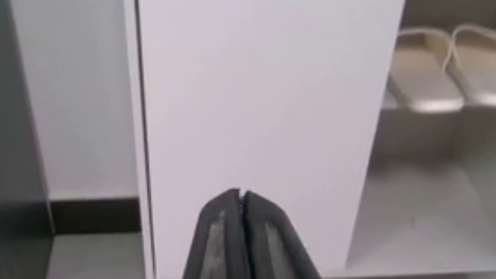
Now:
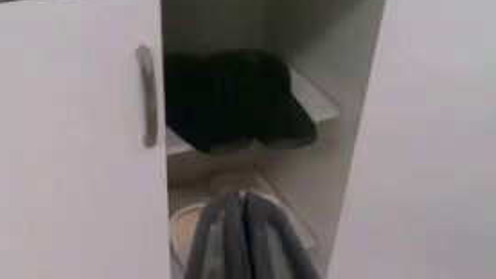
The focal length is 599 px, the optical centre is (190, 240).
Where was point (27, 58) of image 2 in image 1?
out of view
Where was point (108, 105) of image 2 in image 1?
out of view
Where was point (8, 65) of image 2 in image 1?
out of view
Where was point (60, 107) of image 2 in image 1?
out of view
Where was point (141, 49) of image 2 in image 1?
out of view
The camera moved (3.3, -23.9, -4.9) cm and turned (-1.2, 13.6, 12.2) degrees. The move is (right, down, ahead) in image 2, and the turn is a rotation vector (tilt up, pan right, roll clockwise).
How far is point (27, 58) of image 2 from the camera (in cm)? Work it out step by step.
In image 1: out of view, so can't triangulate
Depth ≈ 40.0 cm
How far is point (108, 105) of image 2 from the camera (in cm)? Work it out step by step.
In image 1: out of view, so can't triangulate
Depth ≈ 44.8 cm
